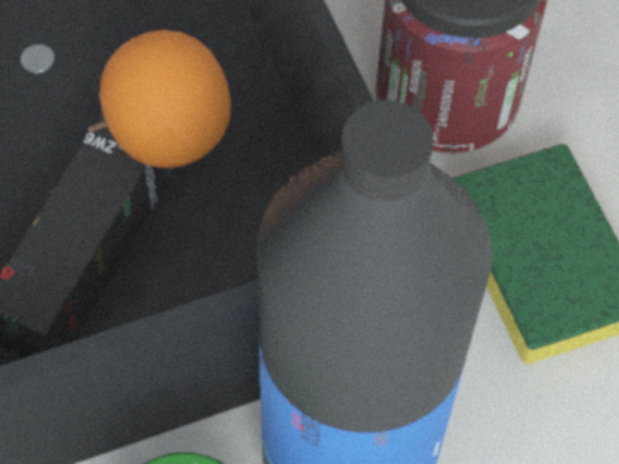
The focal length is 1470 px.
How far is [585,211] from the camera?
802 mm

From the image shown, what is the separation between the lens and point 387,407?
0.579 metres

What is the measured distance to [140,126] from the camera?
0.731 m

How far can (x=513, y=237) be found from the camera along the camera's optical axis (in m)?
0.794

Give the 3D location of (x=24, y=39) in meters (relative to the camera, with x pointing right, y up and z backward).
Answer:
(-0.172, 0.116, -0.878)

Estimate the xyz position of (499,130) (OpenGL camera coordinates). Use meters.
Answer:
(0.108, 0.057, -0.839)

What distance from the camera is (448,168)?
2.767 ft

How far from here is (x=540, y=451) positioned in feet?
2.505

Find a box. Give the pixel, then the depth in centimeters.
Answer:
[72, 247], 75.8 centimeters

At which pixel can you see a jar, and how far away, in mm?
[462, 23], 740 mm

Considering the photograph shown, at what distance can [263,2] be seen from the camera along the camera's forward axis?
33.24 inches

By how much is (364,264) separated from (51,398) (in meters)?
0.225

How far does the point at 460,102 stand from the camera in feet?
2.611
